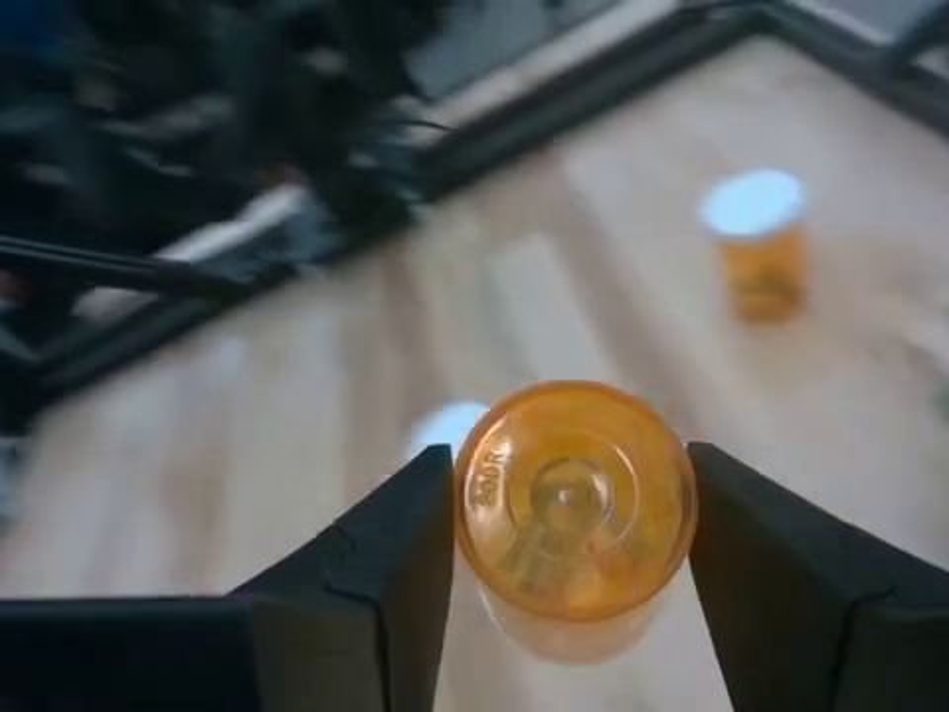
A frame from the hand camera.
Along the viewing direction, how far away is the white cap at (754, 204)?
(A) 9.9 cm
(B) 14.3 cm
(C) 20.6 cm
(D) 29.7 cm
(D)
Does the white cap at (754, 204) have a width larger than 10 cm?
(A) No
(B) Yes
(A)
